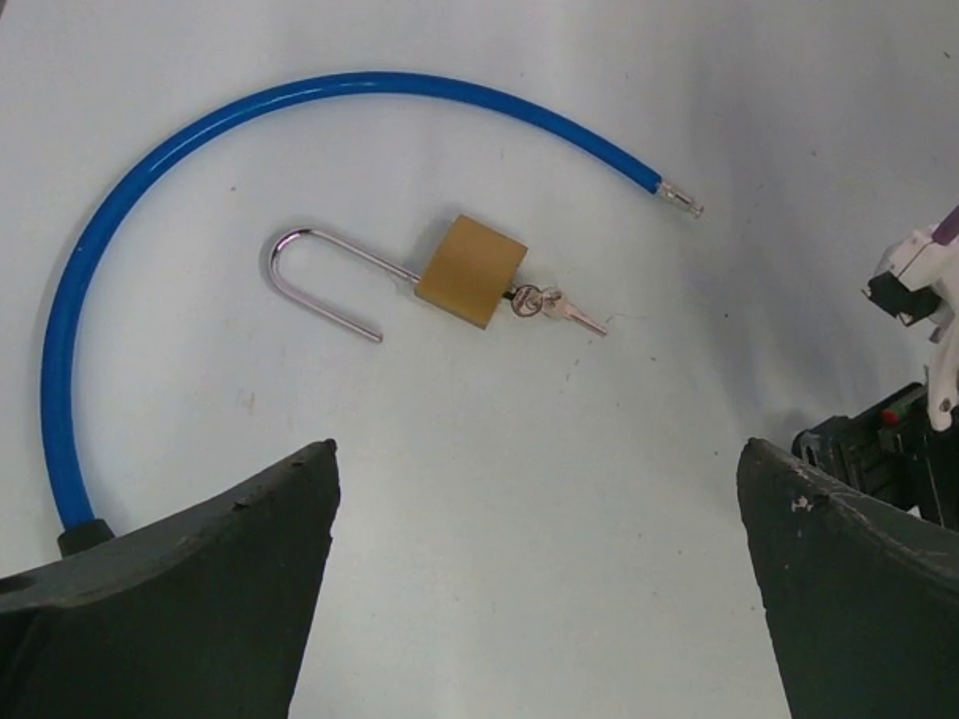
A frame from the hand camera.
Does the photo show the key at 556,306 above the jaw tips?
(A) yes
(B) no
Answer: A
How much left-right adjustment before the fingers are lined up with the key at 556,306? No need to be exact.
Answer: 9 millimeters to the right.
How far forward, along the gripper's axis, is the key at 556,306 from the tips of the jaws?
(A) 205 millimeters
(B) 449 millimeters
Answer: A
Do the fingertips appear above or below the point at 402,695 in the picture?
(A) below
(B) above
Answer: B
